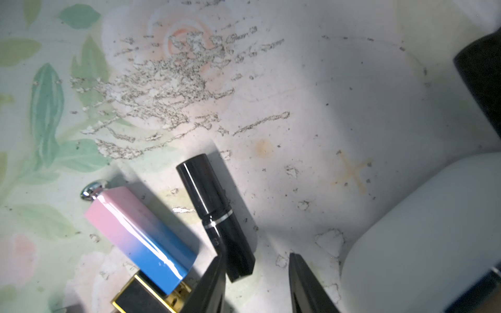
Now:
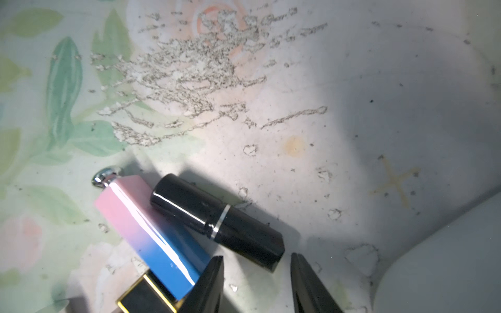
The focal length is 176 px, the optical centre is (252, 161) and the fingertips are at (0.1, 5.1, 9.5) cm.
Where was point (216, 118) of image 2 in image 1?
[192, 129]
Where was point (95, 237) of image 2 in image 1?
[87, 247]
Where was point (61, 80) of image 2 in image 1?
[44, 104]
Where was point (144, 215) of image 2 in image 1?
[132, 222]
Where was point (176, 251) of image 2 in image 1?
[163, 252]
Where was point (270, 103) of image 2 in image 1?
[240, 112]
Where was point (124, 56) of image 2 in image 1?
[103, 79]
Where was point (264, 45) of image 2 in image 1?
[230, 61]
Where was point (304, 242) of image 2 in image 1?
[279, 233]
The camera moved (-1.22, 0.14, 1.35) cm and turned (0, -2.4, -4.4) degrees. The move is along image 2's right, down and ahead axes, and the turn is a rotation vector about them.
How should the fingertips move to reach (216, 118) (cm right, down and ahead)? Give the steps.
Same point in image 1: (192, 129)
Lens distortion: small
With the camera's turn undone = (192, 129) rotated by (0, 2.4, 4.4) degrees = (203, 125)
Disparity in x = 203 - 216 = -13 px
Pixels from centre = 203 - 252 = -49 px
Depth = (focal length * move right - pixels from centre * move ahead) / disparity = (176 * (-1.22) - (-49) * 1.35) / (-13) = (-214.72 - (-66.15)) / (-13) = -148.57 / (-13) = 11.4 cm
Right of the camera ≈ -2.3 cm
Down from the camera ≈ -2.6 cm
Offset = (right, down, depth) - fingertips = (-2.3, -2.6, 11.4) - (0.1, 5.1, 9.5) = (-2.4, -7.7, 1.9) cm
Would closing now pinch that exact spot? no
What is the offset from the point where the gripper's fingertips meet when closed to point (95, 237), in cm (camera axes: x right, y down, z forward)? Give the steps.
Same point in image 1: (87, 247)
Lens distortion: small
With the camera's turn undone = (87, 247) rotated by (0, 2.4, 4.4) degrees = (95, 232)
Disparity in y = 232 - 237 = -5 px, too small to triangulate
Depth by eye ≈ 11.5 cm
Right of the camera ≈ -10.3 cm
Down from the camera ≈ 4.7 cm
Offset = (right, down, depth) - fingertips = (-10.3, 4.7, 11.5) - (0.1, 5.1, 9.5) = (-10.4, -0.4, 2.0) cm
Would closing now pinch that exact spot? no
